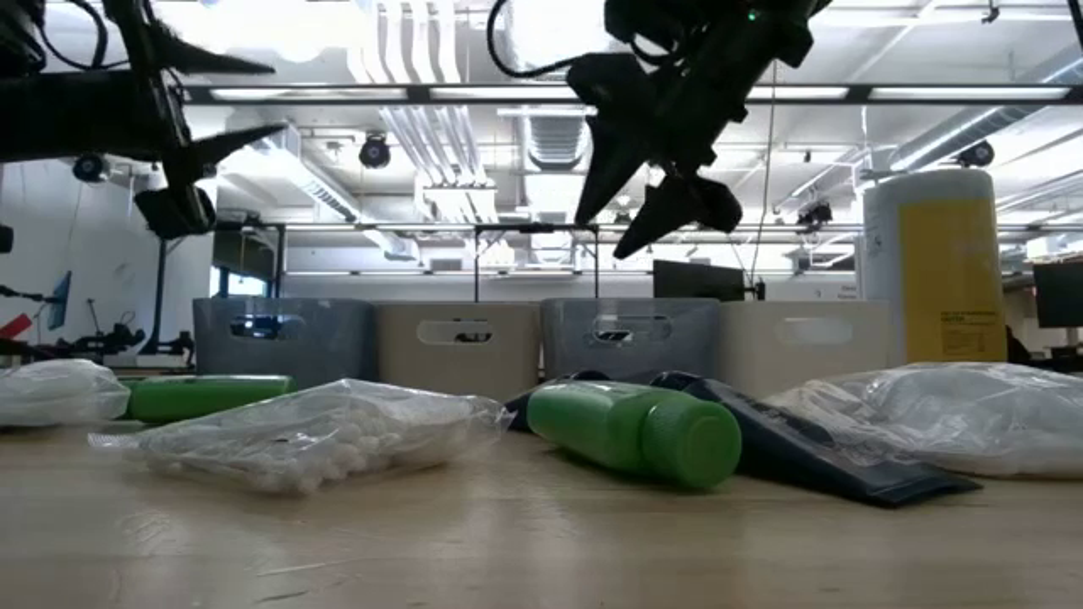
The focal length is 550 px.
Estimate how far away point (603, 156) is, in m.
0.41
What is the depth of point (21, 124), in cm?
37.3
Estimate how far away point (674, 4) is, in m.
0.41
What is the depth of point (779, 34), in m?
0.41
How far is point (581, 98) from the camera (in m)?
0.40
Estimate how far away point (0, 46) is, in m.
0.39
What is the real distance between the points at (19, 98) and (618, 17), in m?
0.43
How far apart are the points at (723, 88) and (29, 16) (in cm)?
50.1
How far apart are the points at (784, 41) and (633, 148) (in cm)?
15.4
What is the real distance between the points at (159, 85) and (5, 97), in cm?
8.8
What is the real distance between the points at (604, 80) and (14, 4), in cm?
41.8
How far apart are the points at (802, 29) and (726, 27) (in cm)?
5.6
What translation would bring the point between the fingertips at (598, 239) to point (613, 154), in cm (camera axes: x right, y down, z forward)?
0.8, -5.8, -2.8
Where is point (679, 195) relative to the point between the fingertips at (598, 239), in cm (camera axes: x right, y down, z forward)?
6.5, -3.6, 1.0
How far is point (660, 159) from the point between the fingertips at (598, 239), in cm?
7.8
